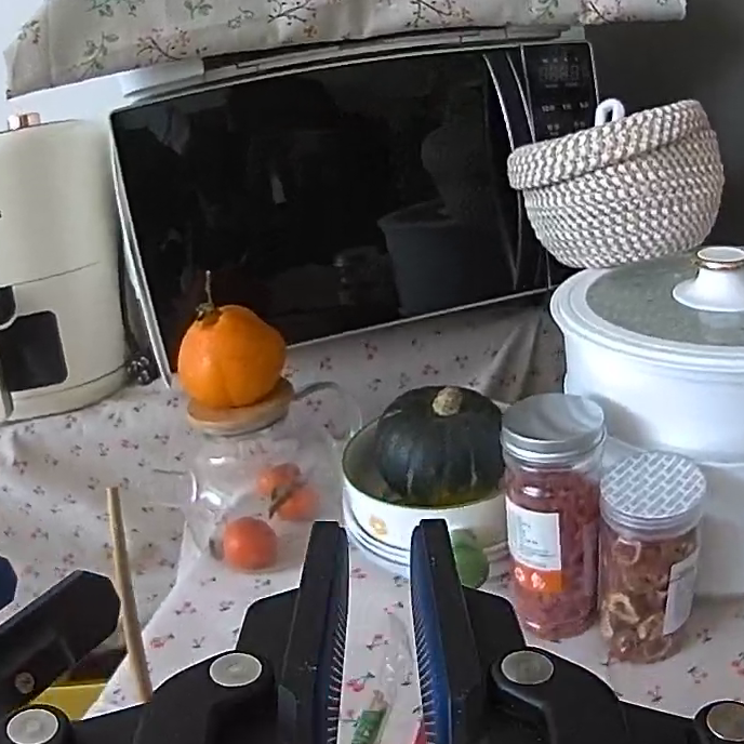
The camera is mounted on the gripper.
Is the squash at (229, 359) wider than a width of 3 cm?
yes
In terms of the image's left and right, which way does the squash go to reach the white pot at (734, 359)?
right
Is the microwave at (332, 188) positioned on the right or on the left of the white pot at (734, 359), as seen in the image?
left
To head to the white pot at (734, 359), should the microwave at (332, 188) move down or up in the image?
down
Should the microwave at (332, 188) go down or up in the frame in order to reach the squash?
down
The white pot at (734, 359) stays put; to reach it, must the microwave at (332, 188) move farther from the camera or closer to it?
closer
quick depth q: does the white pot at (734, 359) need to go farther from the cam or closer to the cam to get to the squash?
farther
